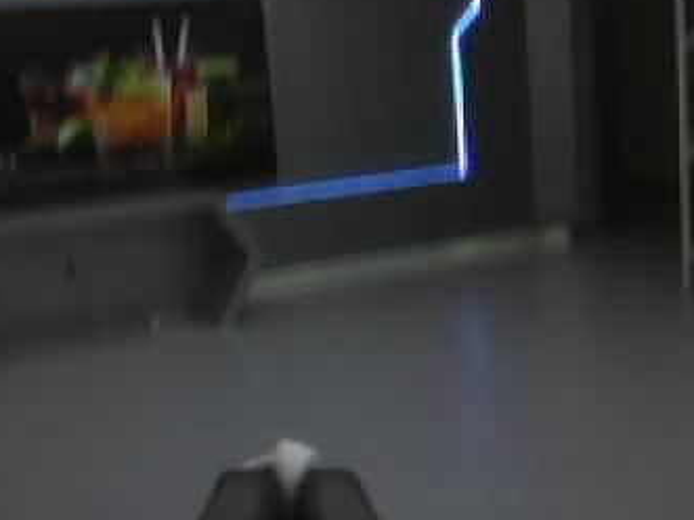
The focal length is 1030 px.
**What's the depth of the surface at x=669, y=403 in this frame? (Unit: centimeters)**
The surface at x=669, y=403 sits about 379.4 cm away.

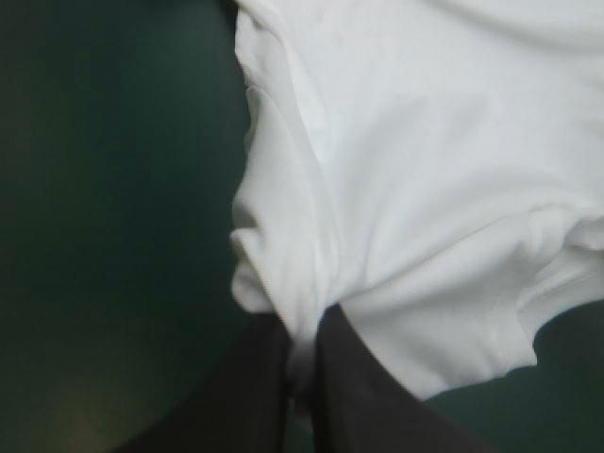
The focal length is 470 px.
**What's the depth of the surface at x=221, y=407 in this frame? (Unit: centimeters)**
The surface at x=221, y=407 sits about 6.9 cm away.

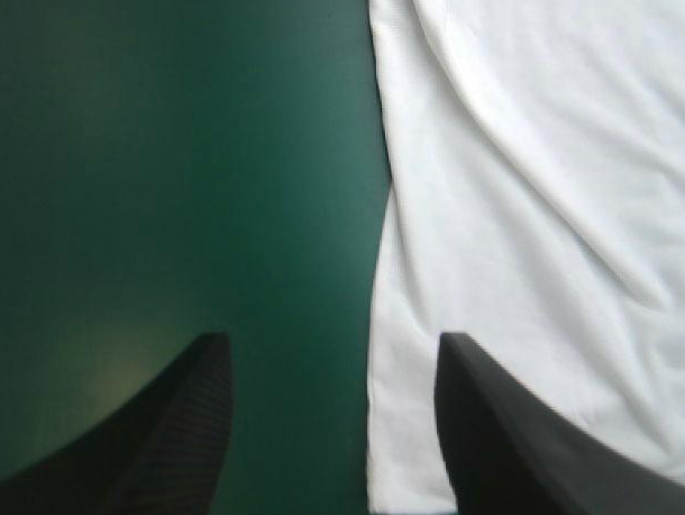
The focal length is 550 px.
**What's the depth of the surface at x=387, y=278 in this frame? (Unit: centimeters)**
The surface at x=387, y=278 sits about 33.3 cm away.

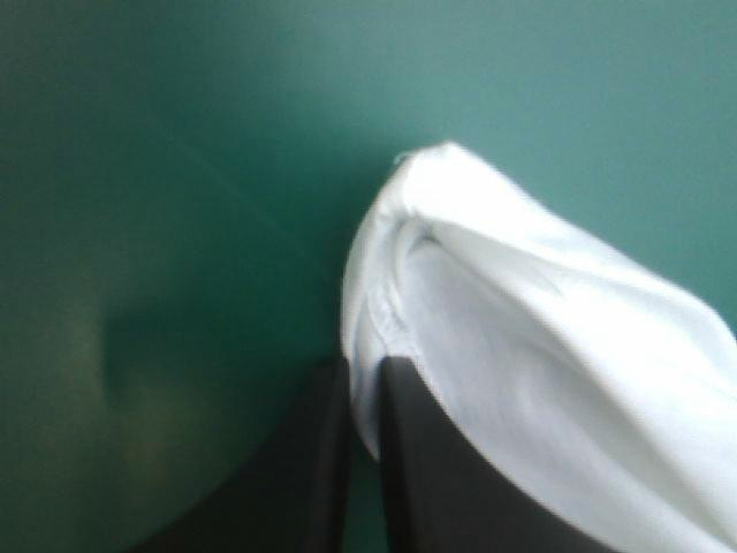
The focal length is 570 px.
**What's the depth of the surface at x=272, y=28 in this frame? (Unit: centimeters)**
The surface at x=272, y=28 sits about 11.0 cm away.

